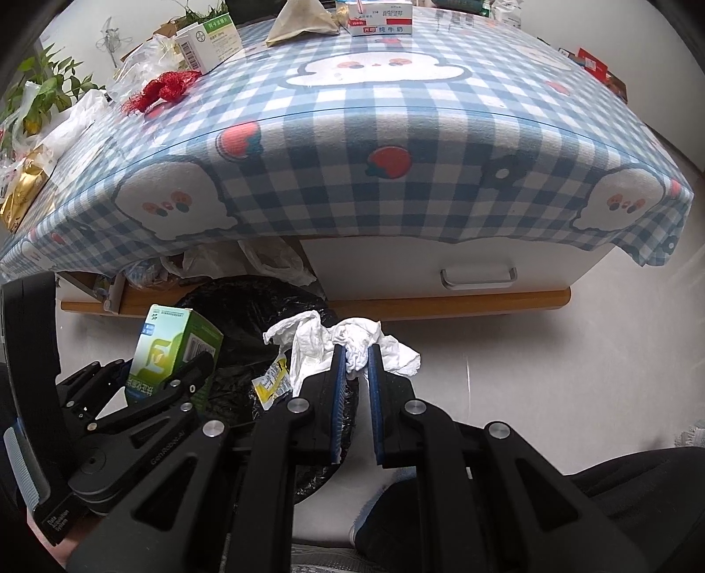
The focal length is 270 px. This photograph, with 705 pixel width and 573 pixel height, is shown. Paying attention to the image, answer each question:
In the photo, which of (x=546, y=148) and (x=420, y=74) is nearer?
(x=546, y=148)

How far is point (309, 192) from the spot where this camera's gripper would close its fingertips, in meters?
0.098

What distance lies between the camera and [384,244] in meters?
0.262

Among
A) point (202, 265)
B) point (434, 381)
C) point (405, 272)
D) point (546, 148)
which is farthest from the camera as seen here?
point (434, 381)

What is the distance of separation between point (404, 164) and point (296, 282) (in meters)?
0.208

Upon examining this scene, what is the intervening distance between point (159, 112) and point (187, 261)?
26.7 centimetres

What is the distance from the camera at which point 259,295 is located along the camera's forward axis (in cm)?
30.6

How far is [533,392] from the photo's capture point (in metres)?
0.454

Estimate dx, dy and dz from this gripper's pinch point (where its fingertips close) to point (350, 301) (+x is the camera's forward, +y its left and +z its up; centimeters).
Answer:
(26.0, 1.5, 1.6)

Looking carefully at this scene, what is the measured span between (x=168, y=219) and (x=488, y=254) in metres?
0.311

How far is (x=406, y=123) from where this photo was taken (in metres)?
0.110

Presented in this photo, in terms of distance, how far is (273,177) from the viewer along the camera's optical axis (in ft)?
0.446

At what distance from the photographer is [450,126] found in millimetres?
109

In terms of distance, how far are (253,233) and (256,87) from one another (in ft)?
0.357

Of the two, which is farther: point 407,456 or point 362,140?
point 362,140

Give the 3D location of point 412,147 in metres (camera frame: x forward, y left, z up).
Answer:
(0.119, -0.026, 0.068)

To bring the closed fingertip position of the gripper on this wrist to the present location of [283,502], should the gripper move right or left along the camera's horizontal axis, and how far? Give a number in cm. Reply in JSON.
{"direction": "left", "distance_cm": 1.7}

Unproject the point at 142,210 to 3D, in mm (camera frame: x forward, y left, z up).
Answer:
(149, 162, 57)

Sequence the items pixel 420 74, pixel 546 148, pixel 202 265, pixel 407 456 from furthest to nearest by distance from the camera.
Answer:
pixel 202 265 > pixel 420 74 > pixel 546 148 > pixel 407 456

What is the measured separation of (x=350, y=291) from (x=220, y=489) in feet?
1.044

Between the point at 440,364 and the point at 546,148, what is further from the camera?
the point at 440,364

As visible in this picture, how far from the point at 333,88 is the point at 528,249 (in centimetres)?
25.8

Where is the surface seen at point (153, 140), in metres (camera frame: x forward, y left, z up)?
(0.128, 0.144, 0.103)

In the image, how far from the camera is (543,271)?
0.310 meters

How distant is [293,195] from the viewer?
5.95 inches

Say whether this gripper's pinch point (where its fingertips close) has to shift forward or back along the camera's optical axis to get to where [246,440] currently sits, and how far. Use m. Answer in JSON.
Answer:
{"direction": "back", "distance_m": 0.066}

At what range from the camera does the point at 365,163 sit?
0.130m
